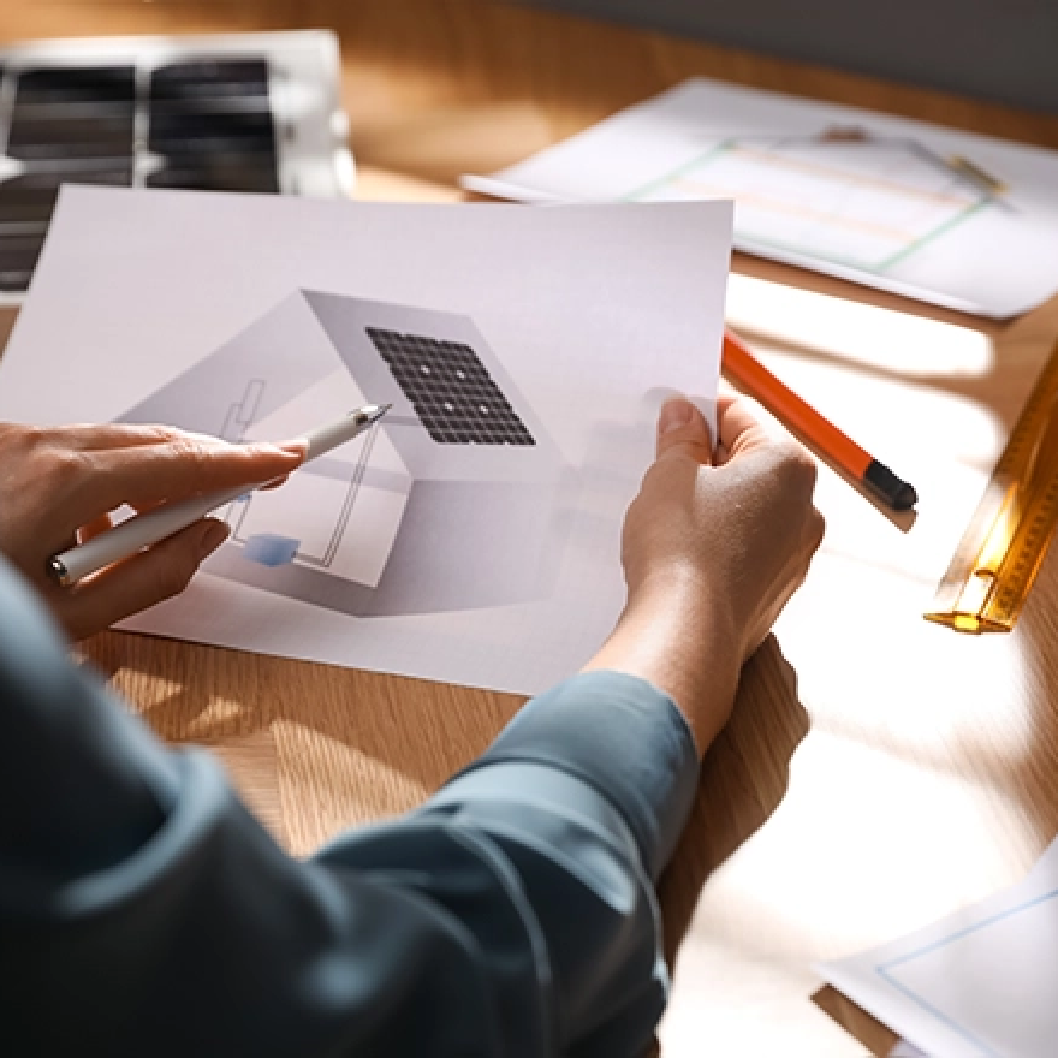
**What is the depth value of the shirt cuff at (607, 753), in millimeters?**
824 millimeters

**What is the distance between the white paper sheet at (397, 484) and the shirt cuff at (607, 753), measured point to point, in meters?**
0.224 meters

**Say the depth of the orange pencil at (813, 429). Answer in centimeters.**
108.0 centimeters

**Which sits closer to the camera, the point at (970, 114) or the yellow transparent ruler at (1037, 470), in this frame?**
the yellow transparent ruler at (1037, 470)

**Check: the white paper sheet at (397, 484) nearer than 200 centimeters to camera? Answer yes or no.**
yes

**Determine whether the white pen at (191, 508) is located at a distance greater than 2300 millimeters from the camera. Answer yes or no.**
no

